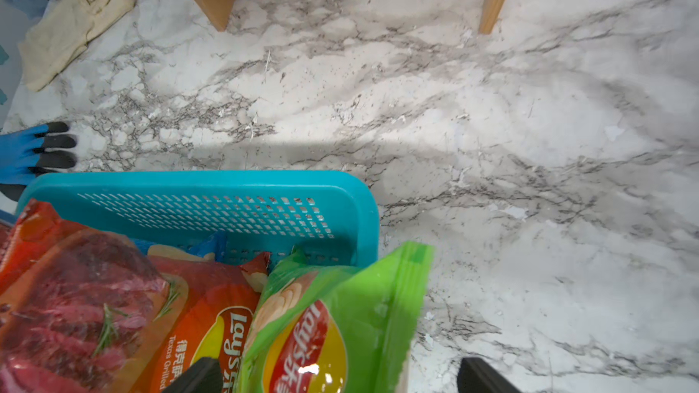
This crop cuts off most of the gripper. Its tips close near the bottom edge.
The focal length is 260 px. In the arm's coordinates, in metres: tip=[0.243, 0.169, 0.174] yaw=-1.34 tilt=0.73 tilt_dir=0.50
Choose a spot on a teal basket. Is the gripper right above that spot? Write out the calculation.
Teal basket: pixel (275, 209)
Where the gripper would land: (334, 375)
Error right in the picture ≈ -0.073 m
Error up in the picture ≈ 0.092 m
Picture right, in the arm's axes = (cos(yaw), sin(yaw)) = (cos(-1.34), sin(-1.34)) = (0.229, -0.973)
Picture up, in the arm's axes = (-sin(yaw), cos(yaw)) = (0.973, 0.229)
Move = error right * picture right + error up * picture up = -0.073 * (0.229, -0.973) + 0.092 * (0.973, 0.229) = (0.073, 0.092) m
New position = tip + move = (0.243, 0.169) + (0.073, 0.092) = (0.316, 0.261) m
Length of the move = sqrt(0.073^2 + 0.092^2) = 0.117 m
Lined up (within 0.02 m)? 0.117 >= 0.02, so no
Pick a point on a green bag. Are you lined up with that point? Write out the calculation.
Green bag: pixel (329, 337)
Where the gripper would land: (334, 375)
Error right in the picture ≈ 0.002 m
Error up in the picture ≈ 0.015 m
Picture right, in the arm's axes = (cos(yaw), sin(yaw)) = (cos(-1.34), sin(-1.34)) = (0.229, -0.973)
Picture up, in the arm's axes = (-sin(yaw), cos(yaw)) = (0.973, 0.229)
Move = error right * picture right + error up * picture up = 0.002 * (0.229, -0.973) + 0.015 * (0.973, 0.229) = (0.015, 0.001) m
New position = tip + move = (0.243, 0.169) + (0.015, 0.001) = (0.258, 0.170) m
Length of the move = sqrt(0.015^2 + 0.001^2) = 0.015 m
Lined up (within 0.02 m)? 0.015 < 0.02, so yes
